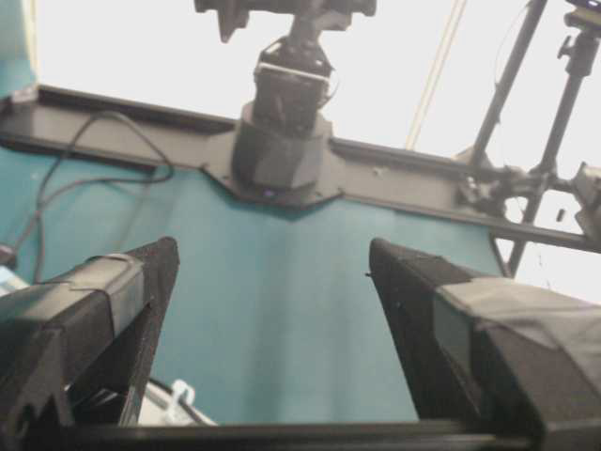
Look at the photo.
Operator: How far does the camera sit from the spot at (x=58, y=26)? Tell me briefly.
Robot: 1333mm or so.
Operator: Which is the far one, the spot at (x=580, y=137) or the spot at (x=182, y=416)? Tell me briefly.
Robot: The spot at (x=580, y=137) is the farther one.
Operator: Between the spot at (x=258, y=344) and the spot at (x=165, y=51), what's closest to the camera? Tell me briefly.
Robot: The spot at (x=258, y=344) sits closer.
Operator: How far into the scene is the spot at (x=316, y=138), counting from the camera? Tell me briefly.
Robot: The spot at (x=316, y=138) sits about 764mm away.
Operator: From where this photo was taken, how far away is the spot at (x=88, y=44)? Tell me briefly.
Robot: Depth: 1353mm.
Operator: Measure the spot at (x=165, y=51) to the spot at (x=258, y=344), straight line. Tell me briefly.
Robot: 957mm
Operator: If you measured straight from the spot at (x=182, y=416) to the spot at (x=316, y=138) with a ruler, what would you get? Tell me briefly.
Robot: Best guess: 415mm.
